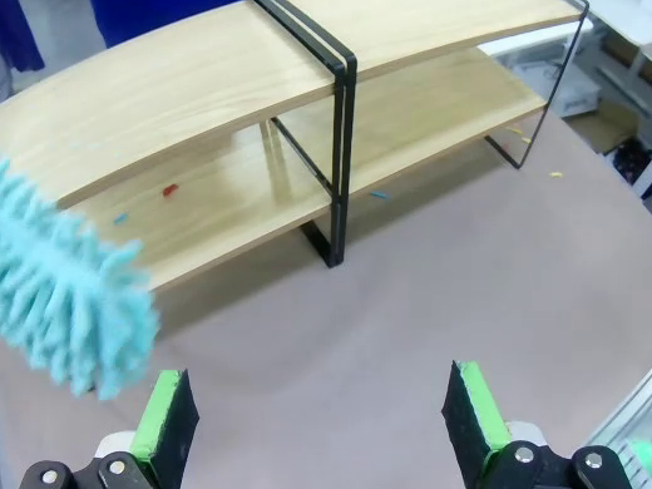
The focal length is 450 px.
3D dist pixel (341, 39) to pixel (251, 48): 9.1 cm
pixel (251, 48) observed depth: 42.1 cm
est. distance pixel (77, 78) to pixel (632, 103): 269.6 cm
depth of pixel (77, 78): 40.7 cm
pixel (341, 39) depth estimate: 42.9 cm
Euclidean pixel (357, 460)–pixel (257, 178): 38.3 cm
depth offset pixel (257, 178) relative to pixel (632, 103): -152.8 cm
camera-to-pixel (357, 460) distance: 53.8 cm
